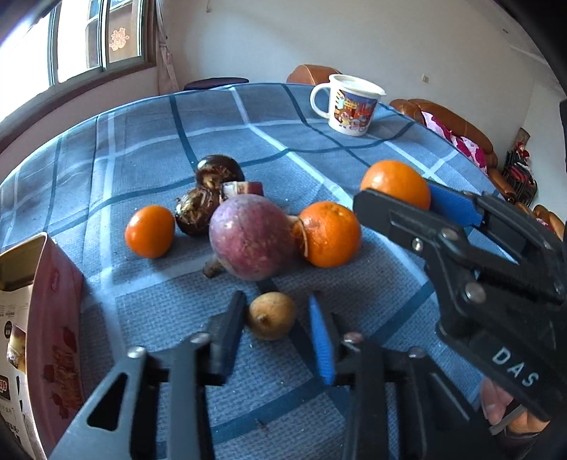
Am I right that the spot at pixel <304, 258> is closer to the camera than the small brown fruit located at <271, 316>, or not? No
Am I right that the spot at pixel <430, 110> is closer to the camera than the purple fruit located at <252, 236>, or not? No
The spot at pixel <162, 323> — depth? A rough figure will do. Around 11 centimetres
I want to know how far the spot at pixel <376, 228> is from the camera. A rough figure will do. Around 9 centimetres
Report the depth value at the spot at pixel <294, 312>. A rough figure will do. Around 11 centimetres
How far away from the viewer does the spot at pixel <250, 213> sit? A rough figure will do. Around 11 centimetres
